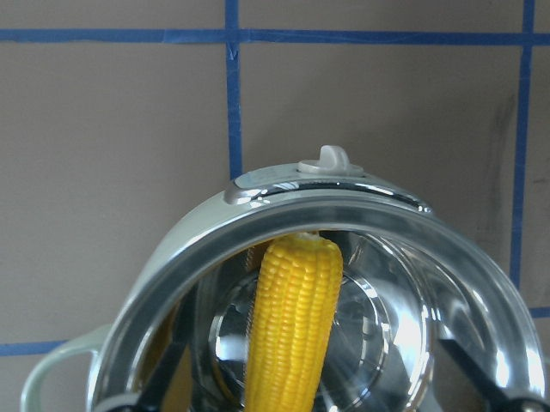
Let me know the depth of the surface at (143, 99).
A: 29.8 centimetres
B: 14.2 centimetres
A
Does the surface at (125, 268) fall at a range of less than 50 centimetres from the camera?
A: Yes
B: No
A
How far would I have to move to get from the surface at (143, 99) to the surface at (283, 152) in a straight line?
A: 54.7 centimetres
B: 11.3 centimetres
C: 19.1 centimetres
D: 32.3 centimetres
B
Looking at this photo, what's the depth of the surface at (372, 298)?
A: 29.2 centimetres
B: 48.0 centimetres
A
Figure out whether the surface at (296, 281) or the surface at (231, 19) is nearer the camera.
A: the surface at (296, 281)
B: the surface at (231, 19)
A
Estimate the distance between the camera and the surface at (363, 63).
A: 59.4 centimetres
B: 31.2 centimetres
B
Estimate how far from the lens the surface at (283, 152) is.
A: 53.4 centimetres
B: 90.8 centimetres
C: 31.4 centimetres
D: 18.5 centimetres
C
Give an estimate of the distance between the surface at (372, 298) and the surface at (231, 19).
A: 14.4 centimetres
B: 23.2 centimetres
B
